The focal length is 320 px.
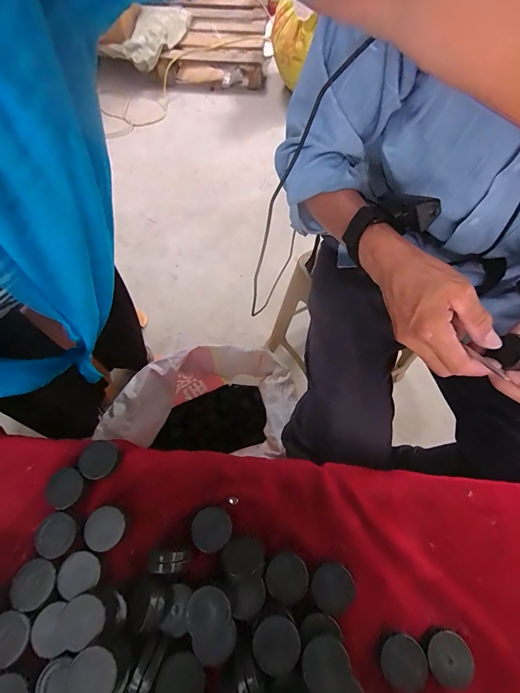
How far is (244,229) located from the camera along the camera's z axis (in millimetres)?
1418

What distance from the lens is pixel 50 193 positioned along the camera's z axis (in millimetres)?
200

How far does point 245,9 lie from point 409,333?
2.294 metres

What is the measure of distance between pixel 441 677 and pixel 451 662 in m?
0.012

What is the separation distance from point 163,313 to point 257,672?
3.612ft

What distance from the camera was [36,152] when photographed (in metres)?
0.177

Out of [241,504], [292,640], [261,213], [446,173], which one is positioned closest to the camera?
[292,640]

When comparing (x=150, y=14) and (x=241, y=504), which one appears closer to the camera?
(x=241, y=504)

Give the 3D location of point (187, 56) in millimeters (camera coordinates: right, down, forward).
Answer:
(-377, -1497, 1672)

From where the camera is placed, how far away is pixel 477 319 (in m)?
0.298

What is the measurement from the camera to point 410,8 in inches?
7.52

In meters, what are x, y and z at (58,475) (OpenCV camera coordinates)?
(-0.178, 0.114, 0.285)

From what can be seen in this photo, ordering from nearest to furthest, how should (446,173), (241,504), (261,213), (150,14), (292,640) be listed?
(292,640) → (241,504) → (446,173) → (261,213) → (150,14)

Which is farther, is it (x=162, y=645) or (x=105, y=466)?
(x=105, y=466)

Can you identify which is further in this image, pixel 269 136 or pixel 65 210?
pixel 269 136

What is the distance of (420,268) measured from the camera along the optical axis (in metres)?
0.304

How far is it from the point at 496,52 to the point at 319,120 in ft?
0.710

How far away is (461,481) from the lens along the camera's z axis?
0.979 feet

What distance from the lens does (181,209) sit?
1.443 m

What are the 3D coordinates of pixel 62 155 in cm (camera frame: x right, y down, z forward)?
(-11.4, -11.0, 18.7)

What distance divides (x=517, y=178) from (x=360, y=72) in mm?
204

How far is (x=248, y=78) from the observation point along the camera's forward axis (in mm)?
1704

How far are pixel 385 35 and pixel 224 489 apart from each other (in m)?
0.363
